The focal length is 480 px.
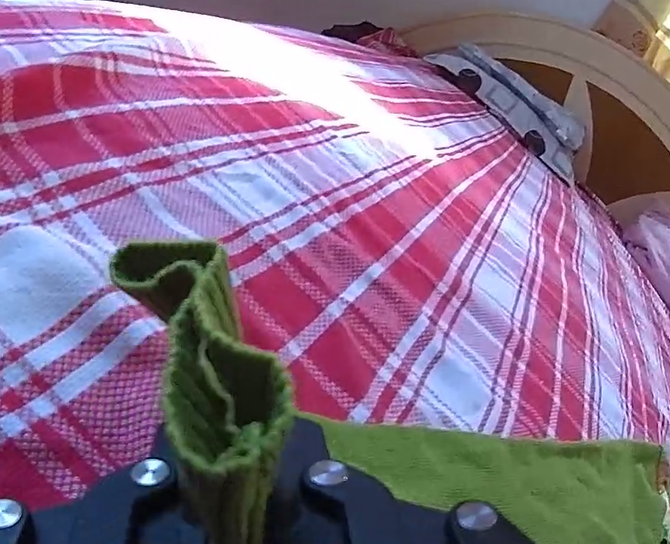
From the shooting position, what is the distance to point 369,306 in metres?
0.27

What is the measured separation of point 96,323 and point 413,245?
251mm

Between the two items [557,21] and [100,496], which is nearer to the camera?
[100,496]

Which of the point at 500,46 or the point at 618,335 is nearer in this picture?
the point at 618,335

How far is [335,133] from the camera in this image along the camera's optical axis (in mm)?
425

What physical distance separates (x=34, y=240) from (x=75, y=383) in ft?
0.20

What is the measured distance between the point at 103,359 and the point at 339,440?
93mm

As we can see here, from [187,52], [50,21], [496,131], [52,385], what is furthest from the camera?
[496,131]

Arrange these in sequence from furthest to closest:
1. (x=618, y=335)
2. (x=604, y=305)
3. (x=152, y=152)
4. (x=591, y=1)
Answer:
1. (x=591, y=1)
2. (x=604, y=305)
3. (x=618, y=335)
4. (x=152, y=152)

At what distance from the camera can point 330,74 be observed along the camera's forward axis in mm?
573

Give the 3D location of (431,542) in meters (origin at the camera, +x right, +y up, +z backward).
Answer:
(0.017, -0.043, -0.068)

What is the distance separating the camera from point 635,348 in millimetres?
586

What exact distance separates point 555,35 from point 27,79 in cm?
180.8

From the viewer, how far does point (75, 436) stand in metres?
0.12

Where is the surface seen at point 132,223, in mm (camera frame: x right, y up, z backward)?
(-88, 21, -196)

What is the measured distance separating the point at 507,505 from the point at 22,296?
234 mm

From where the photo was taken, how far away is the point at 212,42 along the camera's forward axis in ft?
1.40

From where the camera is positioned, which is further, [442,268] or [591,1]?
[591,1]

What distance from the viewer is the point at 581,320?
472mm

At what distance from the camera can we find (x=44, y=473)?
0.353ft

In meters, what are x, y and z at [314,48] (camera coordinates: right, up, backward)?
(-0.021, 0.341, -0.681)

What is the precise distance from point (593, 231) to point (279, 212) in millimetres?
990

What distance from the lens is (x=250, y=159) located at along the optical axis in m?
0.30
